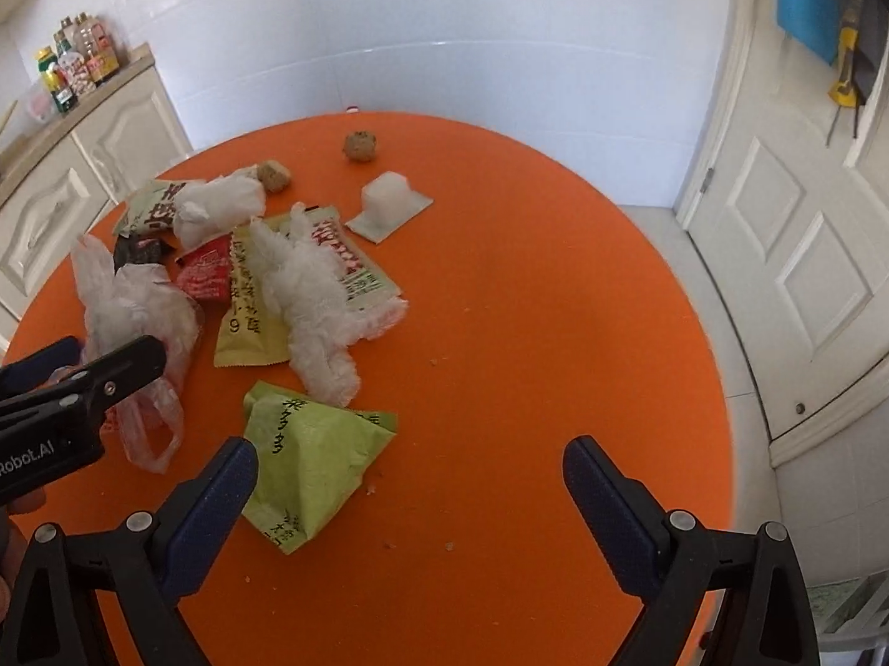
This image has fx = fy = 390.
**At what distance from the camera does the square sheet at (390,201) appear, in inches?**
8.1 in

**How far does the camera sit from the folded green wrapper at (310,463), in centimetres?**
11.9 cm

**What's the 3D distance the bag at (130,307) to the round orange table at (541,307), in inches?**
7.6 in

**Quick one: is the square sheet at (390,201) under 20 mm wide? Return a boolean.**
false

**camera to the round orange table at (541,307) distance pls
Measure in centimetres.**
17.1 cm

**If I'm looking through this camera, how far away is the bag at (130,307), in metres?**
0.144 m

